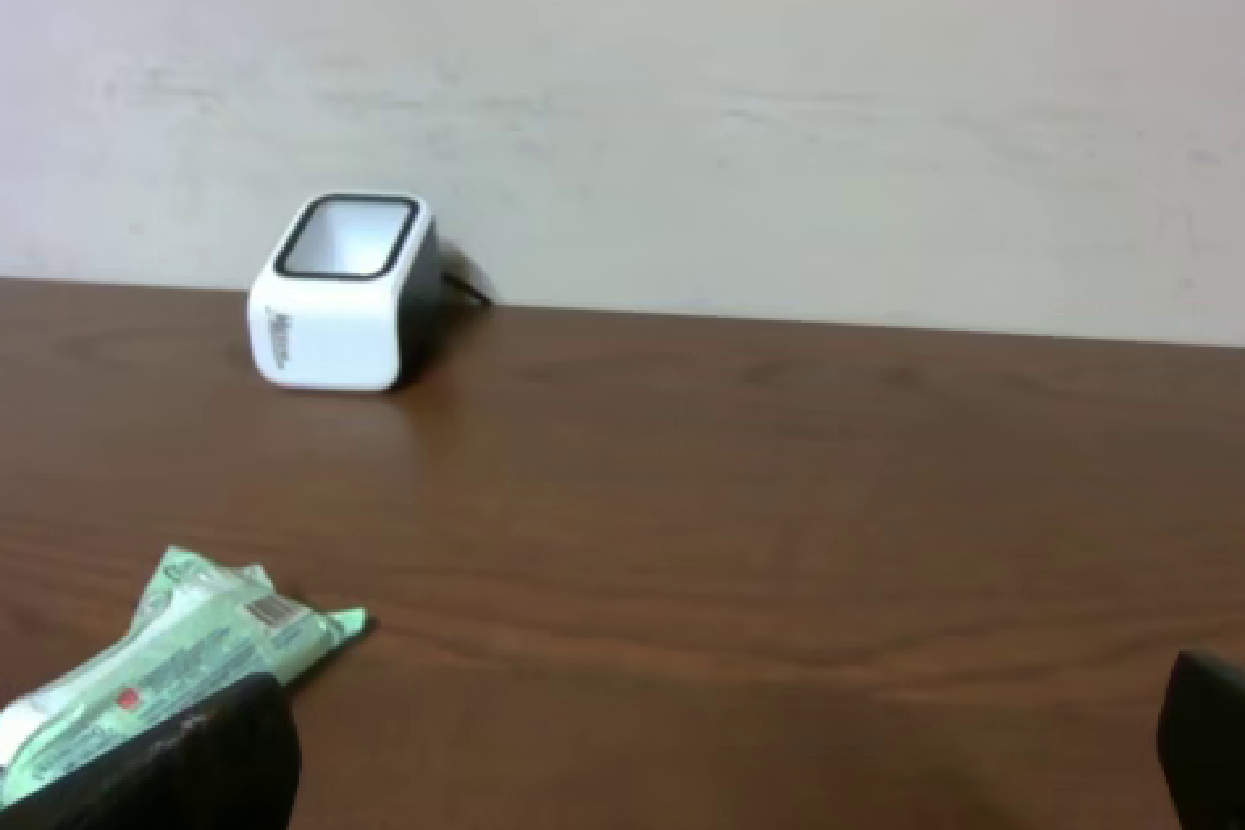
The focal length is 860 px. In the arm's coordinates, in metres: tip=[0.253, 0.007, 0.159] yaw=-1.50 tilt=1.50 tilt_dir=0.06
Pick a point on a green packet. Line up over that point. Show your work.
Green packet: at (219, 631)
Going straight down, the gripper lands: below the picture
Gap right in the picture ≈ -0.167 m
Gap up in the picture ≈ 0.157 m
Picture right, in the arm's axes = (cos(yaw), sin(yaw)) = (cos(-1.50), sin(-1.50)) = (0.071, -0.997)
Picture up, in the arm's axes = (-sin(yaw), cos(yaw)) = (0.997, 0.071)
Move = gap right × picture right + gap up × picture up = -0.167 × (0.071, -0.997) + 0.157 × (0.997, 0.071) = (0.145, 0.178) m
Goal = tip + move = (0.253, 0.007) + (0.145, 0.178) = (0.398, 0.185) m
Length of the move = √(0.145² + 0.178²) = 0.230 m
Already lined up (within 0.02 m)? 0.230 ≥ 0.02, so no
